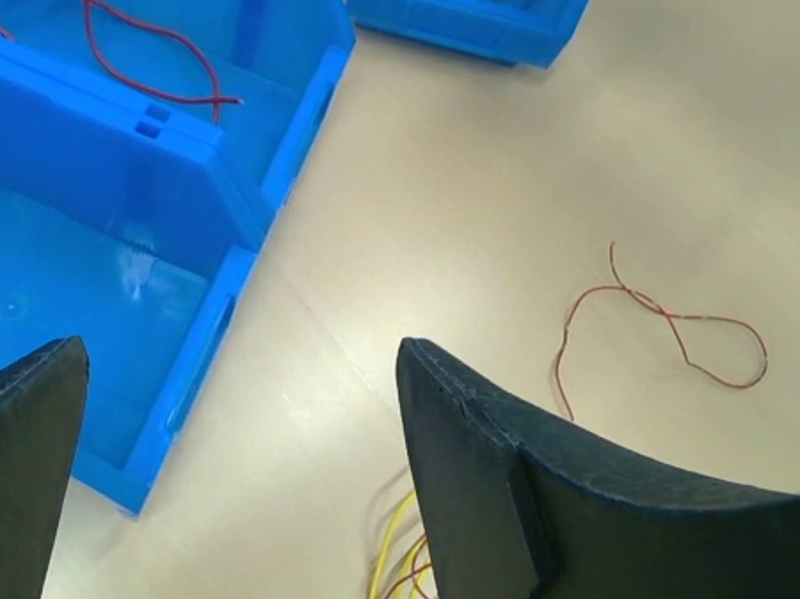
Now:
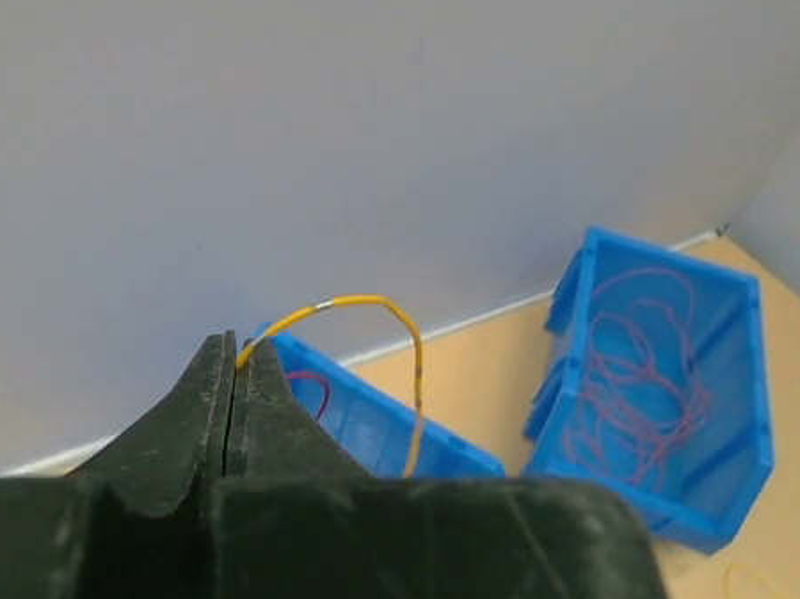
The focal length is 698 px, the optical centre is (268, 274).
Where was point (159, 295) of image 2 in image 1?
out of view
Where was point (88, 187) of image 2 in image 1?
out of view
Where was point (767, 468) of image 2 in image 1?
out of view
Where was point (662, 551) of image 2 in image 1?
[500, 79]
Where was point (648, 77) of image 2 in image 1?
out of view
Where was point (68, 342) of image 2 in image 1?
out of view
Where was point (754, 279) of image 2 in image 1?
out of view
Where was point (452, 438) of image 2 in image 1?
out of view
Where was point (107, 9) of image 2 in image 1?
out of view
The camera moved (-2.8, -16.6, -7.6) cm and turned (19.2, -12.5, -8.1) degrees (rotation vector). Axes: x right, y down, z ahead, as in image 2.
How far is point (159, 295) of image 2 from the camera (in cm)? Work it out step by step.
Same point in image 1: out of view, so can't triangulate
Estimated depth ≈ 48.3 cm
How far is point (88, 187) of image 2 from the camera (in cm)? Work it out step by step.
Same point in image 1: out of view, so can't triangulate
Estimated depth ≈ 38.7 cm
